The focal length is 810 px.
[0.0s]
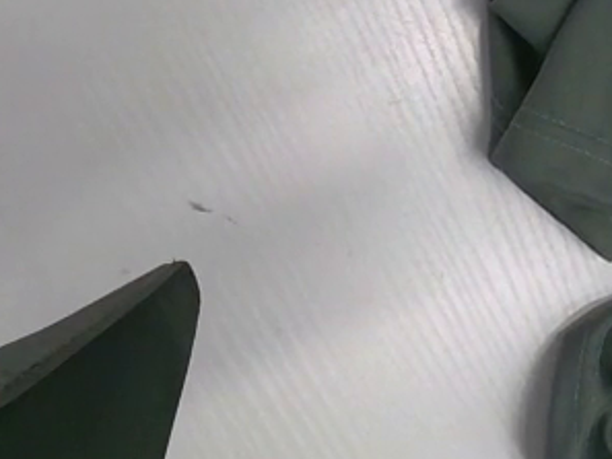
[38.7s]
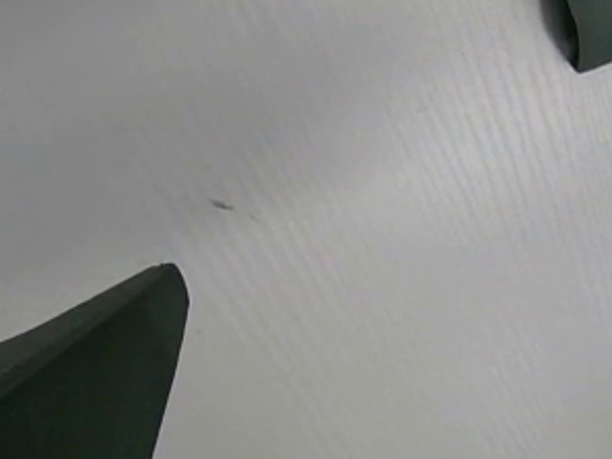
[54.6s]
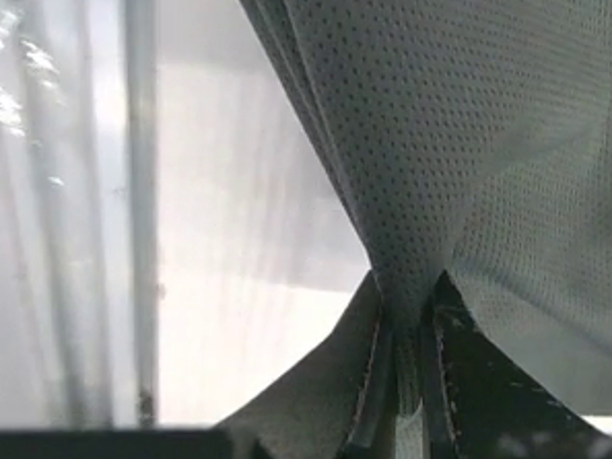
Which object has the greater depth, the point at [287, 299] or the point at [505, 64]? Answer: point at [287, 299]
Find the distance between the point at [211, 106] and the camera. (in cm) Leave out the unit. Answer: 20.8
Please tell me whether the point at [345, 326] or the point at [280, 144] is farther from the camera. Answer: point at [280, 144]
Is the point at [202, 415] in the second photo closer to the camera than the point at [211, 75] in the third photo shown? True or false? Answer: False.
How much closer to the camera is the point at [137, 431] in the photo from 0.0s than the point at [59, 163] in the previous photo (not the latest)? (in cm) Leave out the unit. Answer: 14.3
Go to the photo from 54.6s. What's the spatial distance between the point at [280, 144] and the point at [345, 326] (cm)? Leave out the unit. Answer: 11.0
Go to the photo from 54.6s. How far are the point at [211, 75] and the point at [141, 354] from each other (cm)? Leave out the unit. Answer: 13.1
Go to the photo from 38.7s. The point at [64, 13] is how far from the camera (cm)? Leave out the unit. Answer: 24.9
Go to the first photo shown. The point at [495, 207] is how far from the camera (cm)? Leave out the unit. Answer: 28.3
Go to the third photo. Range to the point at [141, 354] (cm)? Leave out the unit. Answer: 29.7
